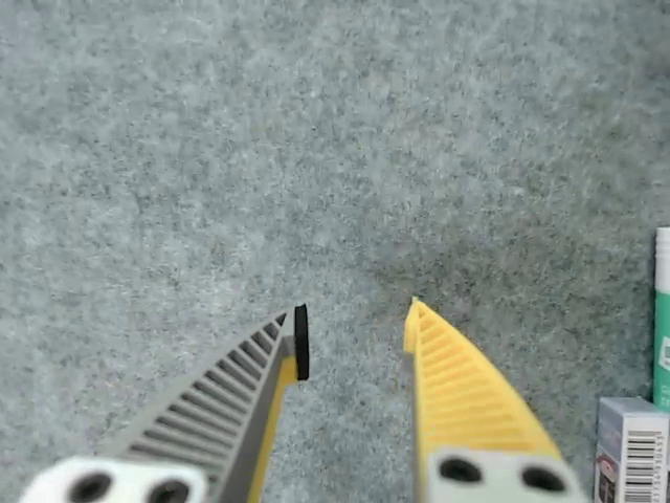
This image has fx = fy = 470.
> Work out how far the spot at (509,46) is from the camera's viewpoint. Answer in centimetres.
About 16.2 centimetres.
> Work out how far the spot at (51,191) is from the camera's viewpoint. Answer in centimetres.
It's roughly 16.8 centimetres from the lens.
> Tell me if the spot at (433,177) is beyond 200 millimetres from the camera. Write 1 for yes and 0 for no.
0
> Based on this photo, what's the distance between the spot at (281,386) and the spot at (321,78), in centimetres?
It's about 10.4 centimetres.
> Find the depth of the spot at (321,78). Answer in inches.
Roughly 6.4 inches.
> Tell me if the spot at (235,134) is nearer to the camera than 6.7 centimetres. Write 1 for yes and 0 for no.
0
